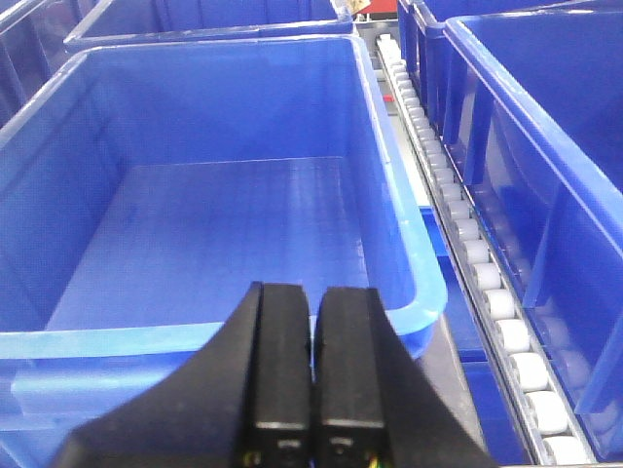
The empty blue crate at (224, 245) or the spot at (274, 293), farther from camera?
empty blue crate at (224, 245)
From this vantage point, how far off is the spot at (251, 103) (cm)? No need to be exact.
59
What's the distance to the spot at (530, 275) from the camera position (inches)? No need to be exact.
17
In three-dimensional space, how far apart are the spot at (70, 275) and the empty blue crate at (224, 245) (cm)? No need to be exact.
15
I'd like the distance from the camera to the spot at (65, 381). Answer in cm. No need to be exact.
22
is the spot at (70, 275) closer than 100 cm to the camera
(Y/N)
Y
